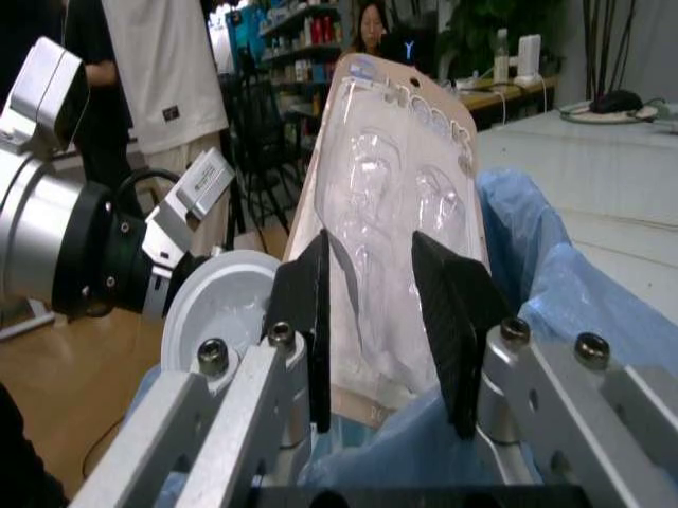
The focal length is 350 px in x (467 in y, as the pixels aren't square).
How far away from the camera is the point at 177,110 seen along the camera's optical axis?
1.146m

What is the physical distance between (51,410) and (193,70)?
4.500 ft

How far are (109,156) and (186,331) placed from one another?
2.301 m

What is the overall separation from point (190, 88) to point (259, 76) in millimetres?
3053

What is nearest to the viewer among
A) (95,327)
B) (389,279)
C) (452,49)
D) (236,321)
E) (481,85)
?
(389,279)

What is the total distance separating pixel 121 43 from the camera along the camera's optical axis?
1.078 metres

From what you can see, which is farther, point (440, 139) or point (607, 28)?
point (607, 28)

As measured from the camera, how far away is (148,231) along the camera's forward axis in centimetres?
21.7

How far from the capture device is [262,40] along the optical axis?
13.415 ft

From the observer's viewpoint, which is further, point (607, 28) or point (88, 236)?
point (607, 28)

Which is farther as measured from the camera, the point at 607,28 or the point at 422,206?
the point at 607,28

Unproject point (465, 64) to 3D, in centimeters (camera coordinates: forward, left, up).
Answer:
(273.3, -101.8, 115.5)

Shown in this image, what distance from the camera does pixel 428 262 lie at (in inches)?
4.77

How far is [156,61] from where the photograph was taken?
1093 mm

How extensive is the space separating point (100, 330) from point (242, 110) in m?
2.270

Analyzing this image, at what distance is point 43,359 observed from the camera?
1884mm

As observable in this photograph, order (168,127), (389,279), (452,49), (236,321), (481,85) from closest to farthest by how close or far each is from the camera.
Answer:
(389,279)
(236,321)
(168,127)
(481,85)
(452,49)

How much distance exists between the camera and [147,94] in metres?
1.118

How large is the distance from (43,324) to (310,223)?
2785 millimetres

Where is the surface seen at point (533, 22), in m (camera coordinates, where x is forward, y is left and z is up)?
(2.482, -1.420, 1.279)

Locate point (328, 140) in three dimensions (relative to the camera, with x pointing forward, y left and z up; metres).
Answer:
(0.185, 0.005, 0.047)

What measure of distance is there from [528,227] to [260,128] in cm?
361.0

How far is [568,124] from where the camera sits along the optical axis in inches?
33.40
